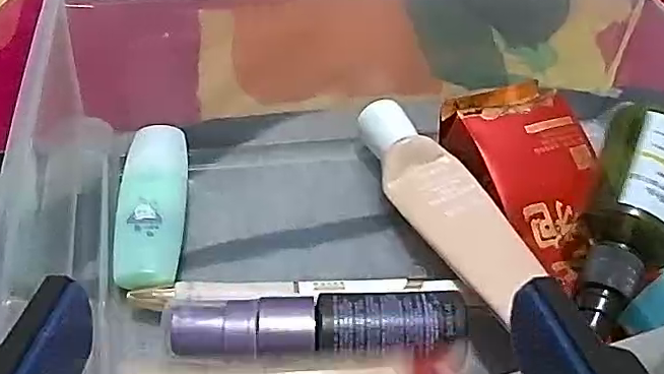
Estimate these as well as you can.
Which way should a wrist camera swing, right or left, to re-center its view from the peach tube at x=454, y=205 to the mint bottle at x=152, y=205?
Left.
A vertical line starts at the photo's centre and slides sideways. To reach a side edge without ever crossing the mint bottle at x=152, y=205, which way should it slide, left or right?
Right.
